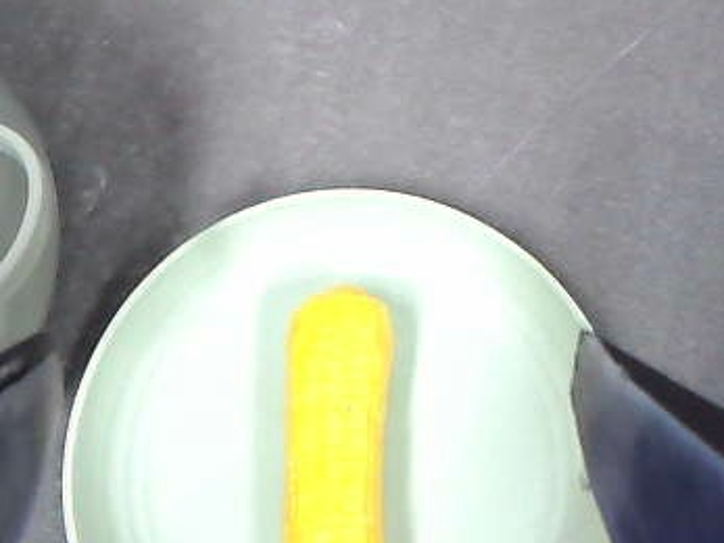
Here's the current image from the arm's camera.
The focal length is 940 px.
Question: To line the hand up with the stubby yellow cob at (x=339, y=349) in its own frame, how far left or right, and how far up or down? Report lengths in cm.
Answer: 0.8 centimetres right, 10.7 centimetres down

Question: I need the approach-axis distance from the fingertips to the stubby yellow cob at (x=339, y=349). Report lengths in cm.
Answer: 17.4 centimetres

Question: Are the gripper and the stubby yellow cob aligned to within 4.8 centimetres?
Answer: No

